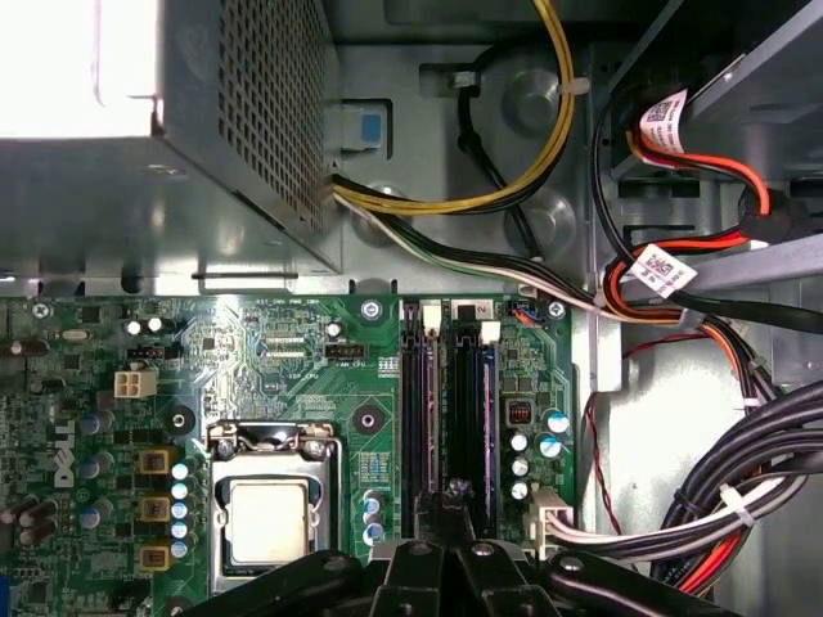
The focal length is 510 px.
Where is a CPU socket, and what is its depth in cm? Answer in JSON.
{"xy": [275, 494], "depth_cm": 19.3}
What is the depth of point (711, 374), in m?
0.215
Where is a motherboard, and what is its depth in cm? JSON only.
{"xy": [196, 442], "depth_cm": 19.9}
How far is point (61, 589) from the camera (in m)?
0.198
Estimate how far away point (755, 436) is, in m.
0.145
